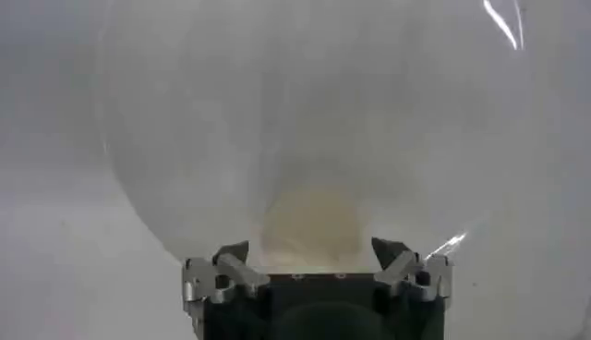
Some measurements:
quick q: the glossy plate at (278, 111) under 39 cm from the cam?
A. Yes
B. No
A
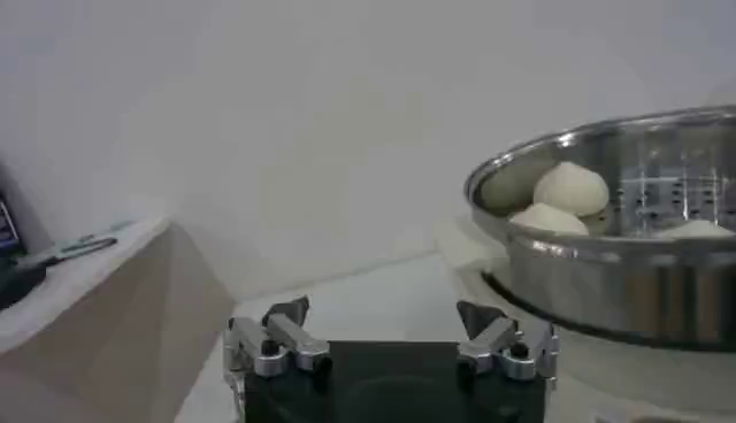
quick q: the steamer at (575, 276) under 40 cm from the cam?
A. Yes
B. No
A
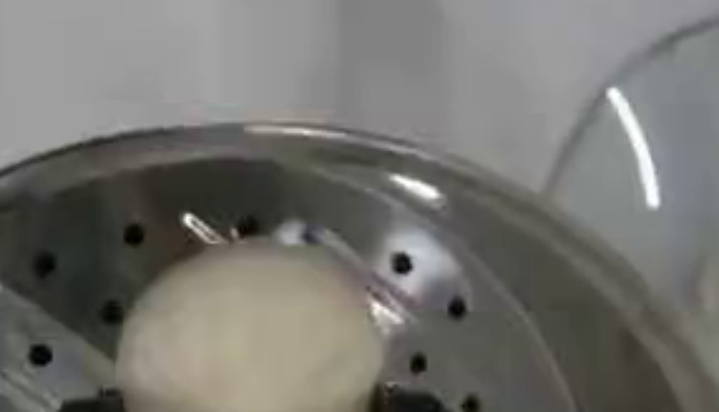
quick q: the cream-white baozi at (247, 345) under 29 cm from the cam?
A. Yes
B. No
A
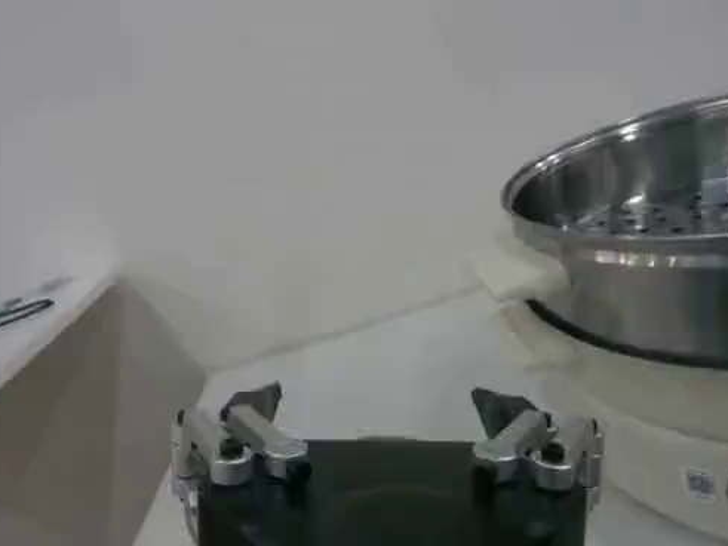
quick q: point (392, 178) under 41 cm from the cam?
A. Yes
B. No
B
